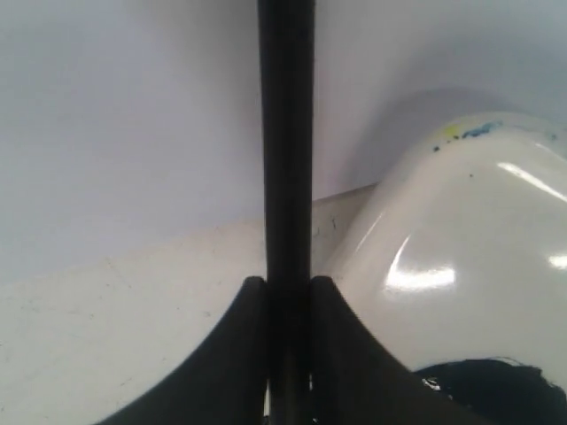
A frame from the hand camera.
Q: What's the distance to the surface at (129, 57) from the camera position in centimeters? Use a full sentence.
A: The image puts the surface at (129, 57) at a depth of 12.6 cm.
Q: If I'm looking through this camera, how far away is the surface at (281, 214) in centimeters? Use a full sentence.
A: The scene depth at the surface at (281, 214) is 9.4 cm.
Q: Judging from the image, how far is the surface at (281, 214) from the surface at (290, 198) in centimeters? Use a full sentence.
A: The real-world distance between the surface at (281, 214) and the surface at (290, 198) is approximately 0.4 cm.
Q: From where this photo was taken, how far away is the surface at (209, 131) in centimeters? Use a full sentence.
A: From the viewpoint of this photo, the surface at (209, 131) is 13.1 cm away.
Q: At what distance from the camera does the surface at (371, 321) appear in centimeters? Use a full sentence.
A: The distance between the lens and the surface at (371, 321) is 14.8 cm.
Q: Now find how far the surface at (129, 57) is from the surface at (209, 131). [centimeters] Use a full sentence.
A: Measured point to point, the surface at (209, 131) and the surface at (129, 57) are 3.0 cm apart.
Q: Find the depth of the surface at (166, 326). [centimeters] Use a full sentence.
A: By my estimate, the surface at (166, 326) is 15.5 cm from the camera.
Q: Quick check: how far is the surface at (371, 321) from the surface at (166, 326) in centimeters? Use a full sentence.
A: Measured point to point, the surface at (371, 321) and the surface at (166, 326) are 7.2 cm apart.
